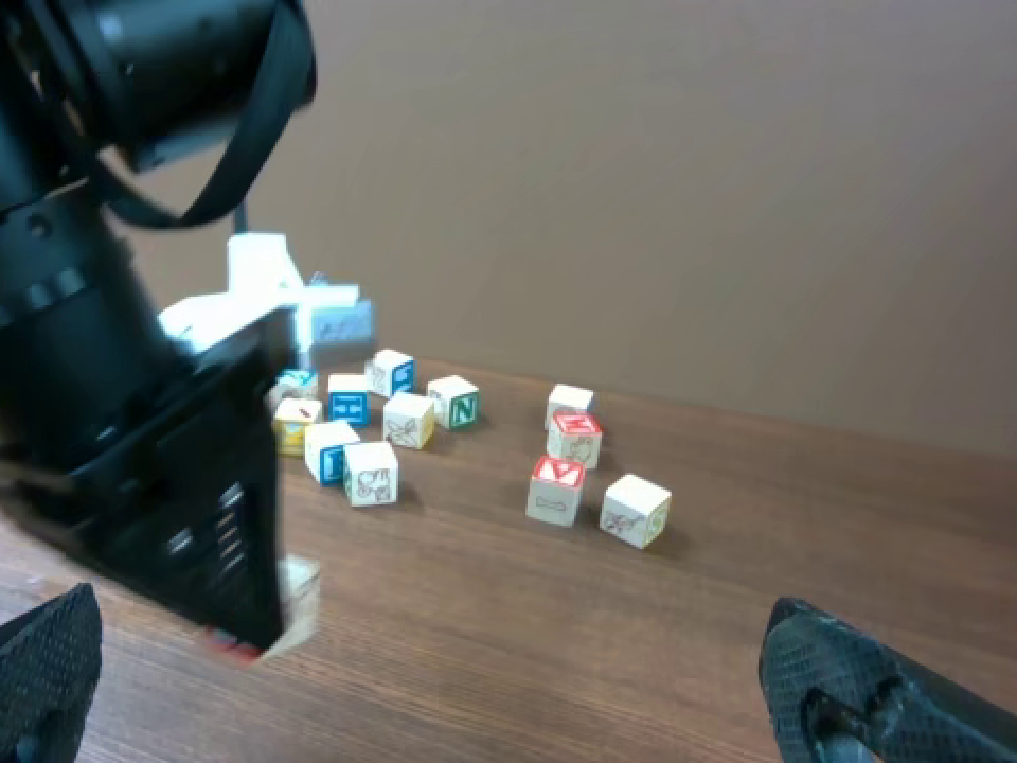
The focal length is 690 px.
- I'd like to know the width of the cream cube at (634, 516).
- 39 mm
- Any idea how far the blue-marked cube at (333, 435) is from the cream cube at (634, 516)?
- 200 mm
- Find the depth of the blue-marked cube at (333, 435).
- 465 mm
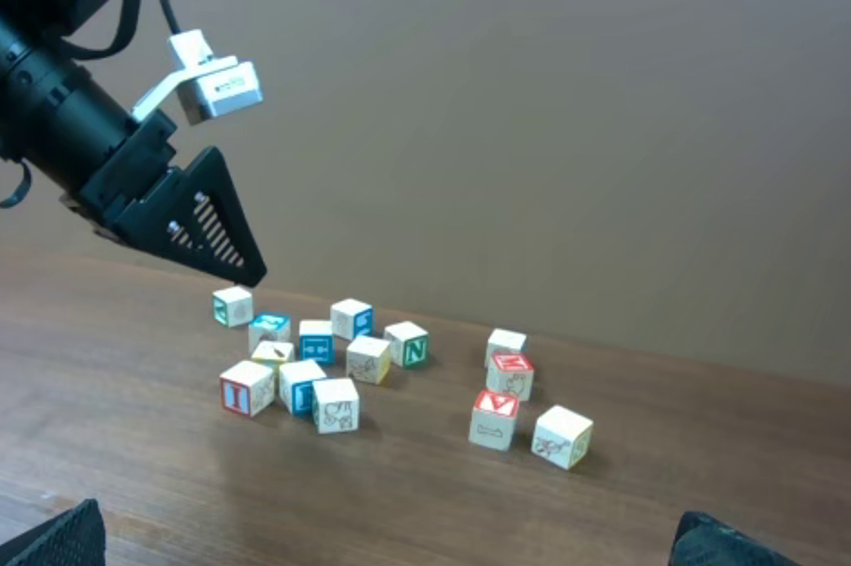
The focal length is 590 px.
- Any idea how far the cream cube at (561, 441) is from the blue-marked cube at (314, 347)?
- 230 mm
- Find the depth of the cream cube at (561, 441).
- 415 mm
